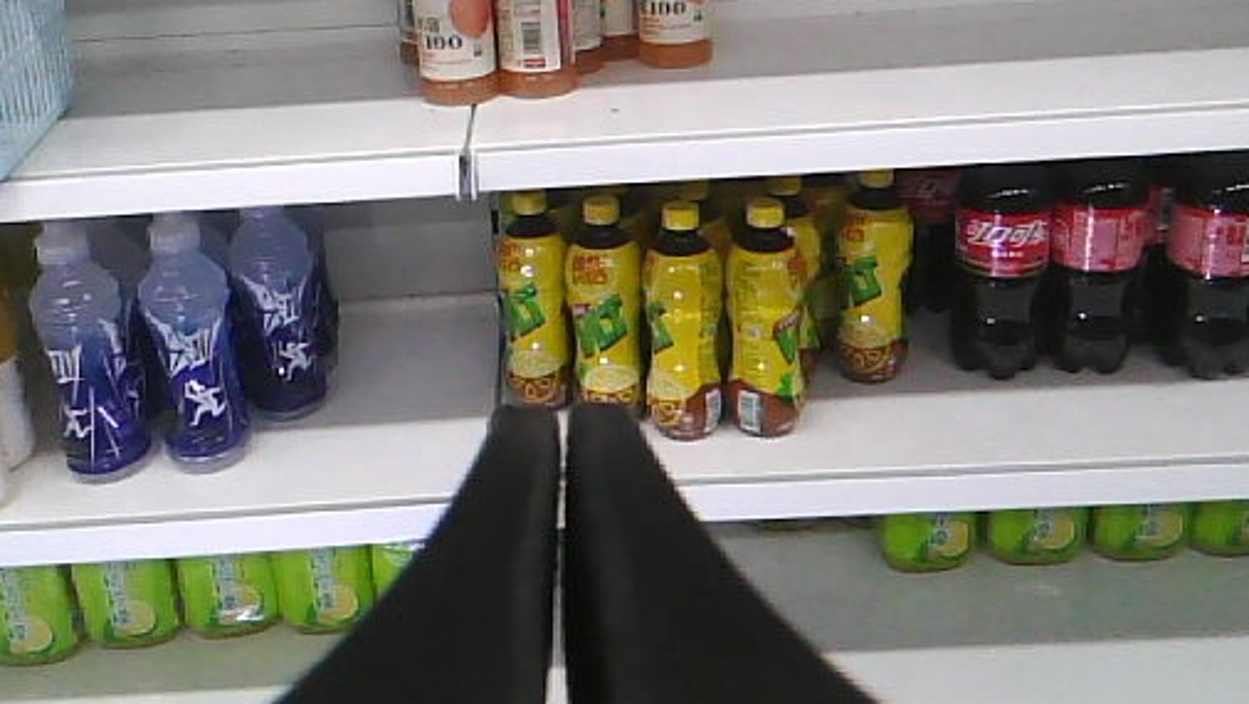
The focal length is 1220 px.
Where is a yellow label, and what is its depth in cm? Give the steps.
Location: (601, 275)
Opposite edges: (573, 322), (638, 322)
Span in the image = 638 − 573 = 65 px
Actual span ≈ 5.5 cm
Depth = focal length × actual span ÷ span in the image = 1220 × 5.5 ÷ 65 = 103.2 cm
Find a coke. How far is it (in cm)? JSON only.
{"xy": [1000, 201], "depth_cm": 105.4}
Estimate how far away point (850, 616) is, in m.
1.194
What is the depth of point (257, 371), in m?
1.108
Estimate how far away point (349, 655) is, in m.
0.075
